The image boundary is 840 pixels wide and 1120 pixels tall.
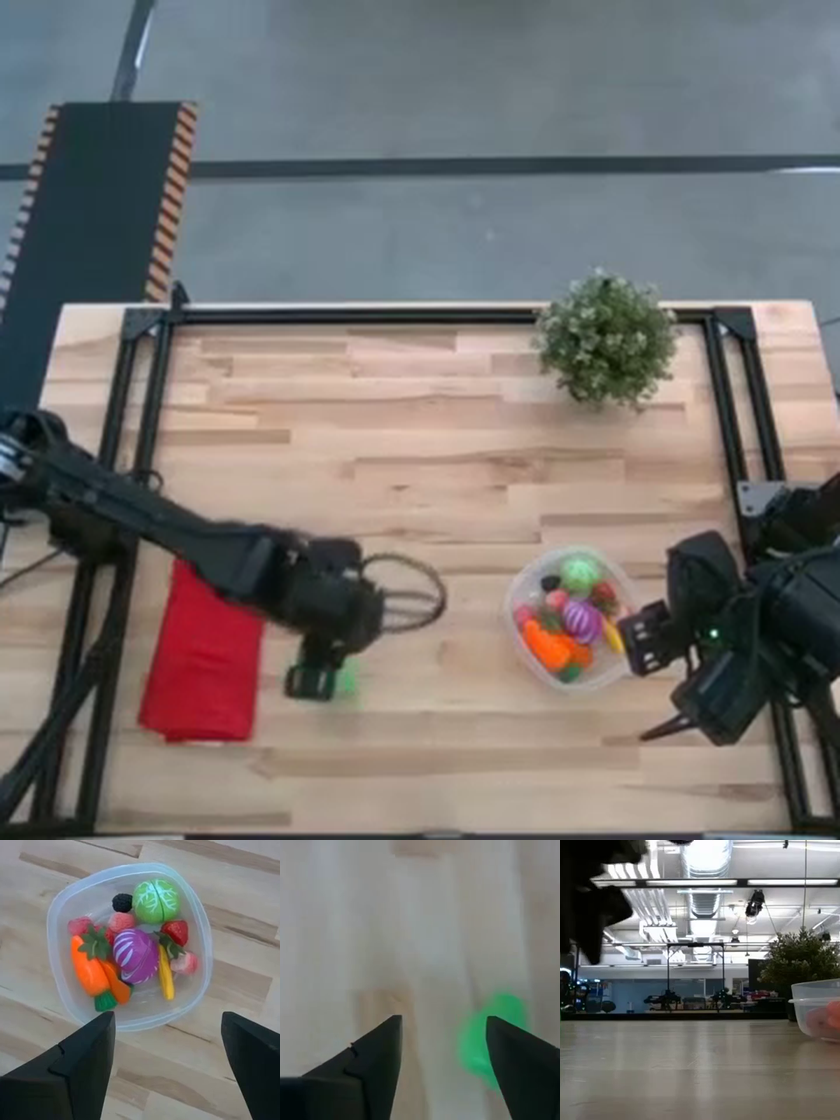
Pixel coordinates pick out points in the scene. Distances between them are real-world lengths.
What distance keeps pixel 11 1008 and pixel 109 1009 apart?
0.473ft

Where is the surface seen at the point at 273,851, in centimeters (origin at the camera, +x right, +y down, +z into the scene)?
(15.4, -14.7, 28.2)

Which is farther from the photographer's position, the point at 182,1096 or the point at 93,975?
the point at 182,1096

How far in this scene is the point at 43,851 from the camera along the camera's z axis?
330 millimetres

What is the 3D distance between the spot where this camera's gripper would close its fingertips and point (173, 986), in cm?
18.5

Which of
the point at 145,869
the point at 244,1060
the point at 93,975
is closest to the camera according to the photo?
the point at 244,1060

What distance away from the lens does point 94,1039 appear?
0.252 feet

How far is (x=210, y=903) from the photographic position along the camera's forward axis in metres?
0.297

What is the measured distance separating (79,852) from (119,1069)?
10.95 inches

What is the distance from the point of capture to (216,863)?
294mm

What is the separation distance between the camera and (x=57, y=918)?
329mm

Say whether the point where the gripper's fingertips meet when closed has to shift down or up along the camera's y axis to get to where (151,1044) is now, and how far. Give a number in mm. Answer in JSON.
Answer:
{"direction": "down", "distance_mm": 61}

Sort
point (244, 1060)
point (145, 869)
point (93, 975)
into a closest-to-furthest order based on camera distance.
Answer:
point (244, 1060)
point (93, 975)
point (145, 869)

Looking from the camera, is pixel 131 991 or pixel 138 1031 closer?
pixel 131 991

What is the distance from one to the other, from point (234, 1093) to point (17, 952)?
0.328m

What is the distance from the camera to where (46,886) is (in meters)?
0.331

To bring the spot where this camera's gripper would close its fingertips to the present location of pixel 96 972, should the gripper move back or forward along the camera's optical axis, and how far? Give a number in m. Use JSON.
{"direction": "forward", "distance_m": 0.169}

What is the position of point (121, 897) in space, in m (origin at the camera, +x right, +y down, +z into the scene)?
(-0.021, -0.094, 0.288)

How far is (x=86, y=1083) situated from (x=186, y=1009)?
245 mm

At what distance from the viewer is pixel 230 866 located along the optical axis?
0.955 feet

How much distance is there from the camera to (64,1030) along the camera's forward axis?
33.2 centimetres

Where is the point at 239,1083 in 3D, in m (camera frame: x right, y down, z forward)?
(0.036, 0.038, 0.090)

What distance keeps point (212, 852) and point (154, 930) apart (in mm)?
116

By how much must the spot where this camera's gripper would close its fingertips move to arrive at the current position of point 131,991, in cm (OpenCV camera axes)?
(-2.5, -0.6, 17.5)

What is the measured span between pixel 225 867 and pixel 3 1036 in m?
0.357

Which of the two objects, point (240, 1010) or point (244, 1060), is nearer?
point (244, 1060)

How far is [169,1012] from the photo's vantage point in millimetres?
306
